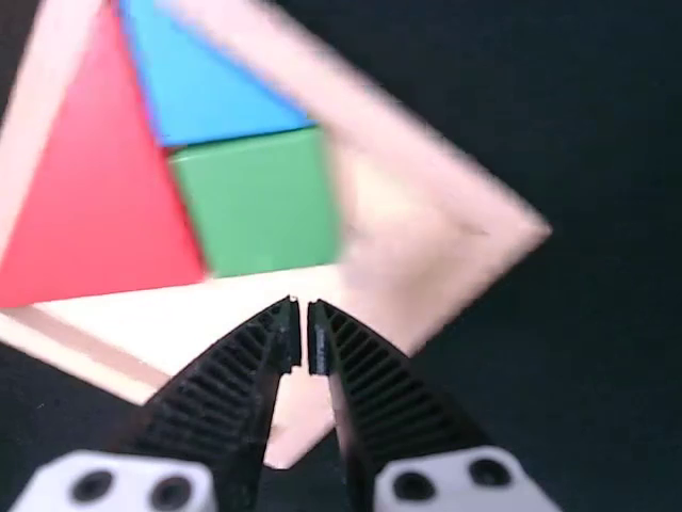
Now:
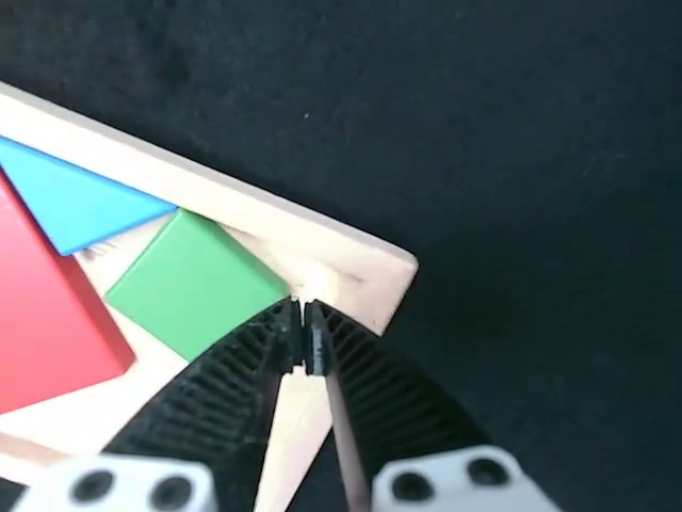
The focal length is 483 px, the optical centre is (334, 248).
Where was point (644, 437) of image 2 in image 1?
out of view
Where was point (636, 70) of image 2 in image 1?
out of view
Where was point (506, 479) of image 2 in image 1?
on the gripper
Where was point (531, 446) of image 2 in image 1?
[585, 403]
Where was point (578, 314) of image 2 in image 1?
[680, 286]
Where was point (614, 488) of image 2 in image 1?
[646, 451]
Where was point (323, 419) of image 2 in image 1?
hidden
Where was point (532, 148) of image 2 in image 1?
out of view
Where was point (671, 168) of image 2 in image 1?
out of view
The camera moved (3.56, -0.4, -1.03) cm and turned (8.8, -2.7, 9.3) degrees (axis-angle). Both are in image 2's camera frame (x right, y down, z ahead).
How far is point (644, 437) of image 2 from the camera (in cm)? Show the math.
Match in image 1: out of view, so can't triangulate
Depth by eye ≈ 15.8 cm
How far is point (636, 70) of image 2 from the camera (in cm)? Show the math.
Match in image 1: out of view, so can't triangulate
Depth by eye ≈ 11.6 cm
